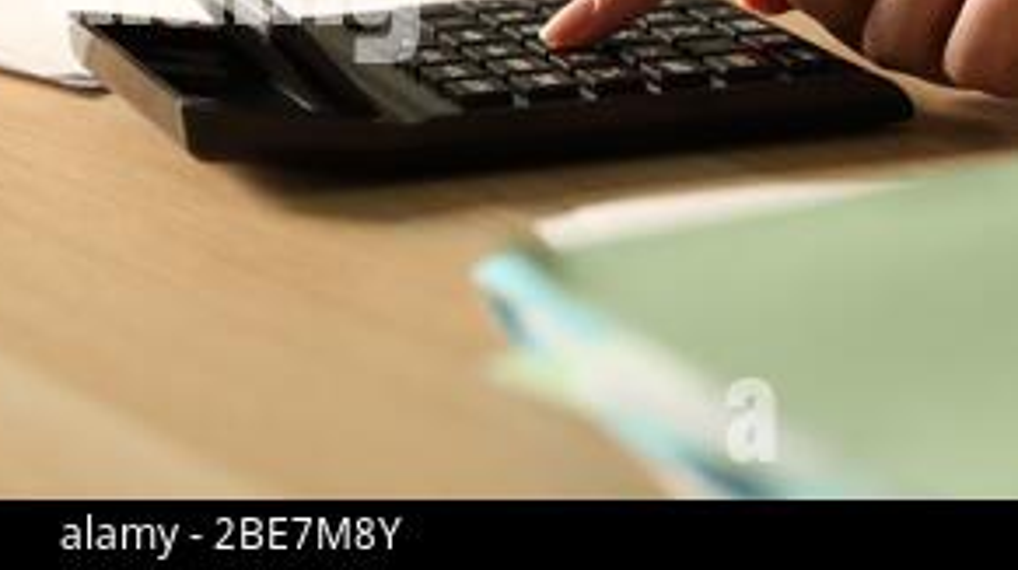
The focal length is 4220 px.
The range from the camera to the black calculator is 987 mm.
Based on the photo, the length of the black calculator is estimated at 192 mm.
